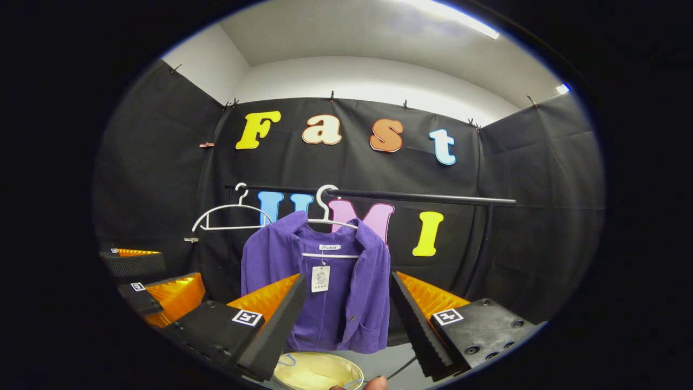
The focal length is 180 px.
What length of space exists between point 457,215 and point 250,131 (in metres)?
1.409

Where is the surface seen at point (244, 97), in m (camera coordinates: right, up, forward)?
(-0.765, 0.858, 0.898)

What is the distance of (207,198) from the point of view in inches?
32.00

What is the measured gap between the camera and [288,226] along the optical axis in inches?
14.03

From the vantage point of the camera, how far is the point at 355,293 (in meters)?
0.387

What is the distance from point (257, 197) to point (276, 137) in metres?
0.408

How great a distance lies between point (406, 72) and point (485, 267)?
5.761ft

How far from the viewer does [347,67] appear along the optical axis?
3.327 ft

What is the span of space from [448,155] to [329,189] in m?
0.906

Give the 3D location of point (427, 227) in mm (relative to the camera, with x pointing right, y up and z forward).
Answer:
(456, -183, 896)

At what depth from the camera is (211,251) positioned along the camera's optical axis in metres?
0.787

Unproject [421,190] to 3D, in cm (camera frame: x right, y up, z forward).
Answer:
(41.7, 5.3, 91.4)

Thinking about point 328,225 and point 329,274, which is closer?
point 329,274

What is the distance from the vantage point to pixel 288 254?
0.340m

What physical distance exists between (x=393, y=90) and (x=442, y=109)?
0.393 metres

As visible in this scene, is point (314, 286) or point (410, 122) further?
point (410, 122)

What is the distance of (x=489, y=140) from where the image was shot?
0.865 m

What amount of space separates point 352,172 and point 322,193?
21.03 inches

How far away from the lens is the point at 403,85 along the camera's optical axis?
100.5 centimetres

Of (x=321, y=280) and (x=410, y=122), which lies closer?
(x=321, y=280)

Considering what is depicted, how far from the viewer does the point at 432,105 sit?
0.987m
